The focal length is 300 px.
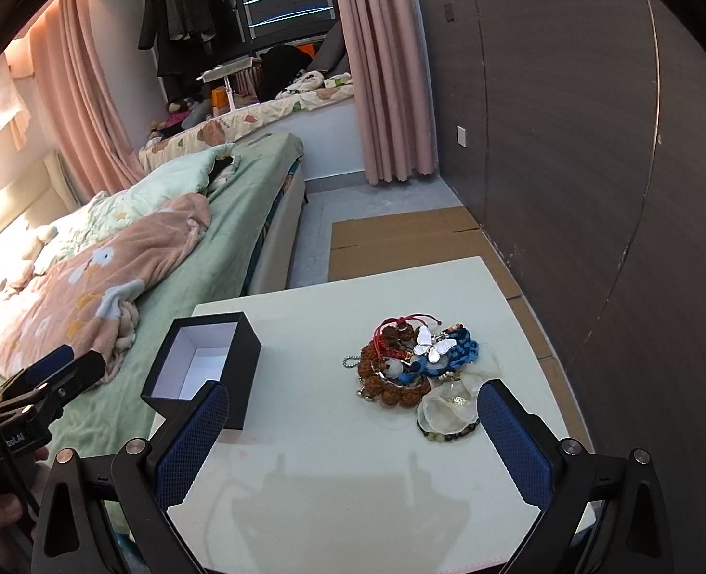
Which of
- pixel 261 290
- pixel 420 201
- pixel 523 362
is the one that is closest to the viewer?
pixel 523 362

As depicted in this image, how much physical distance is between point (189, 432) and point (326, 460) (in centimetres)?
19.8

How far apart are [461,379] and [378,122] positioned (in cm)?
151.7

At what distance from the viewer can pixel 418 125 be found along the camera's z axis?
1.459 metres

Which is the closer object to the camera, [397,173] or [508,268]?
[508,268]

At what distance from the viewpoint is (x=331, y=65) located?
1477 millimetres

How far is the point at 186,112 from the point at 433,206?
218.3 cm

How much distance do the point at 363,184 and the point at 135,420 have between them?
1.794 meters

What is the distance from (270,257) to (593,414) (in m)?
1.011

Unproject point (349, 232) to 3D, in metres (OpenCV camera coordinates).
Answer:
(-0.015, -0.262, 1.404)

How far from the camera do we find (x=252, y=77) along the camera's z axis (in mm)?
1862

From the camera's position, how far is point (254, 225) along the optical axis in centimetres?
78.1

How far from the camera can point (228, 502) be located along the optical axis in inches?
8.02

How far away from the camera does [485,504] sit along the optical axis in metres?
0.174

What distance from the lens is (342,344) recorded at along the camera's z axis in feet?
1.096

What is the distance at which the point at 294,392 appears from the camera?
29.4 centimetres

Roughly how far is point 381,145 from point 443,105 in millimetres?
421

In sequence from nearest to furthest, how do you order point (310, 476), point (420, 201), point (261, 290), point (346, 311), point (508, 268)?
point (310, 476) < point (346, 311) < point (261, 290) < point (508, 268) < point (420, 201)

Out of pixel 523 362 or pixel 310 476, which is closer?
pixel 310 476

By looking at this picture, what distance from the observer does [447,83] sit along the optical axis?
117.5 cm

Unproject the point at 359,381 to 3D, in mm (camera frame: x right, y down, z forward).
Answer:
(6, 96, 293)

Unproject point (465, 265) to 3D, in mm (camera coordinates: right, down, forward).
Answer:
(156, -30, 392)

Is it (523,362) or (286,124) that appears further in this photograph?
(286,124)
